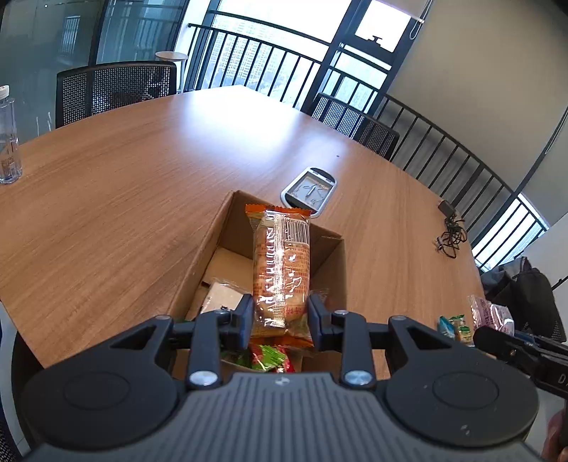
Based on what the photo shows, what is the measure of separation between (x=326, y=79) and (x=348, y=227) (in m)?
1.617

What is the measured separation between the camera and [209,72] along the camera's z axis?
1.920 metres

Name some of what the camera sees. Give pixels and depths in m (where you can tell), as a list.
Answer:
- clear water bottle (7, 139)
- pale wrapped packet (222, 295): 0.289 m
- open cardboard box (199, 256): 0.231 m
- long orange snack packet (281, 270): 0.159 m
- wooden table (141, 171): 0.436 m
- grey oval cable hatch (308, 190)

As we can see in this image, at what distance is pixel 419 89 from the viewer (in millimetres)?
1447

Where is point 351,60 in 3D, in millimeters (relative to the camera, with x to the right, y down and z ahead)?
(529, -1346, 1620)

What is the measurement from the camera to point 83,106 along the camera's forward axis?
565mm

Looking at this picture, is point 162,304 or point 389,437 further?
point 162,304

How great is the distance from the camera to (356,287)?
0.428m

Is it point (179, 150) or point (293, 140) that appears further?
point (293, 140)

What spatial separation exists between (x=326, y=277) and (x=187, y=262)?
7.29 inches

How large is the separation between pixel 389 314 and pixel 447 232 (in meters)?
0.528

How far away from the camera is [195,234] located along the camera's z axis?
1.256 feet

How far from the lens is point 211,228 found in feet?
0.843

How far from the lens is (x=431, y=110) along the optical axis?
1476mm

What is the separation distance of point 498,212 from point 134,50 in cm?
313.7

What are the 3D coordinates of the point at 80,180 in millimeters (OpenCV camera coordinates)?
(-354, -103, 359)

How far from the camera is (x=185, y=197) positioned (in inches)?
16.92

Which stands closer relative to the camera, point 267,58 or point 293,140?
point 293,140
